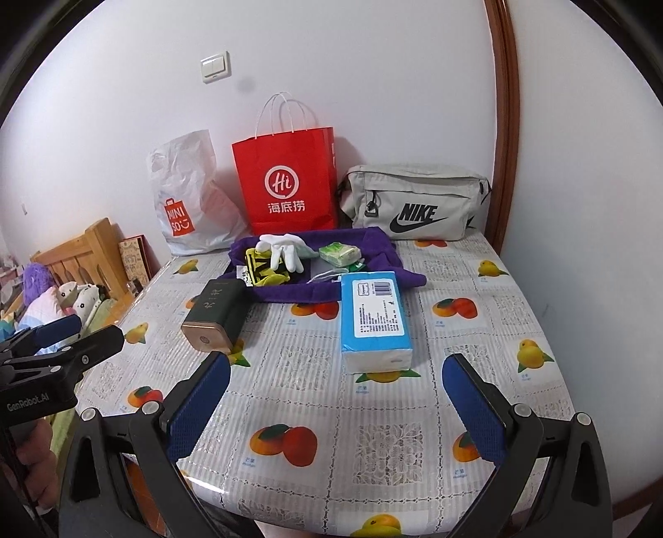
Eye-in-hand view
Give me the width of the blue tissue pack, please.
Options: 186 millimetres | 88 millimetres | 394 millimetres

88 millimetres

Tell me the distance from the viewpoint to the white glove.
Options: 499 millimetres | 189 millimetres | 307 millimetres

499 millimetres

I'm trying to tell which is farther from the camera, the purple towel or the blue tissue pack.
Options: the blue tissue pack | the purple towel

the purple towel

